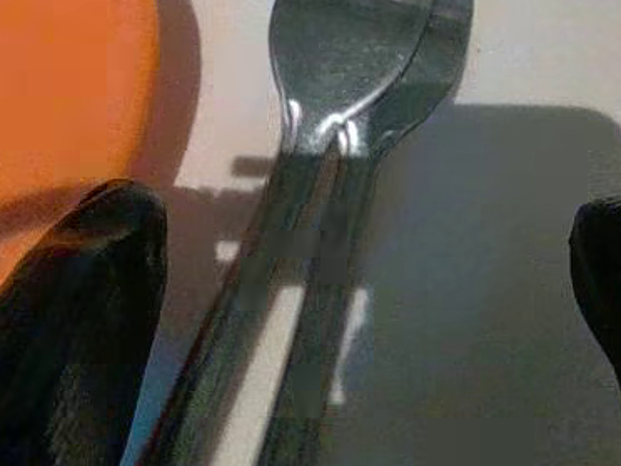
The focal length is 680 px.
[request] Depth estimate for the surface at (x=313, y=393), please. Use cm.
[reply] Approx. 10.5 centimeters
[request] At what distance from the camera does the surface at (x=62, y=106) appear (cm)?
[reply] Approx. 11.4 centimeters
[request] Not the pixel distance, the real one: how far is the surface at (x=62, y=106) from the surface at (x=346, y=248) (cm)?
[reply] Approx. 5.4 centimeters
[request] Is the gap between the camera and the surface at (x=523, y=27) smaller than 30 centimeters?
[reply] Yep
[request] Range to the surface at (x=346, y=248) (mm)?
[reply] Approx. 114 millimeters
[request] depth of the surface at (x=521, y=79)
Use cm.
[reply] Approx. 13.0 centimeters
